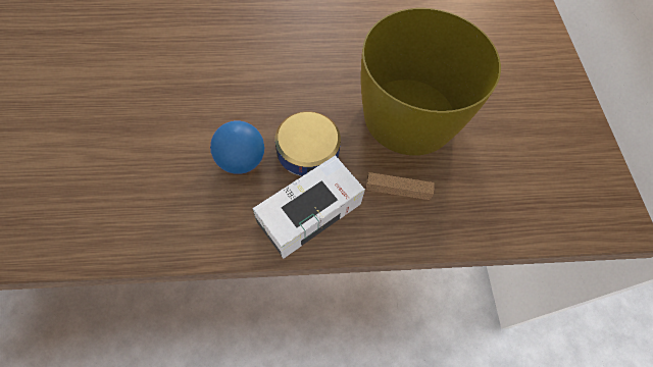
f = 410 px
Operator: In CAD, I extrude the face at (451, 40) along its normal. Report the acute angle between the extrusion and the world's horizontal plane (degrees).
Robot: 6
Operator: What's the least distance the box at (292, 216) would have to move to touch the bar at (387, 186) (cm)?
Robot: 2
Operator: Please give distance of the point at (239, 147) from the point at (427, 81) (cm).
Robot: 30
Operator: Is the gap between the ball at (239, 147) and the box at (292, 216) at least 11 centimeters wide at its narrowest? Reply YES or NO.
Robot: NO
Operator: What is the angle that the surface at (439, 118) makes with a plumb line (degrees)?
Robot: 3
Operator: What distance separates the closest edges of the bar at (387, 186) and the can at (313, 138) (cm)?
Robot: 5
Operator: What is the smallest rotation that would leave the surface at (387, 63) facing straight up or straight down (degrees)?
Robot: 80
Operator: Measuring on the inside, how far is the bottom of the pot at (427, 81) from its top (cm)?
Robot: 11
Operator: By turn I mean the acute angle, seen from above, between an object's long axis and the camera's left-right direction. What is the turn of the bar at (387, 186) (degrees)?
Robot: 9
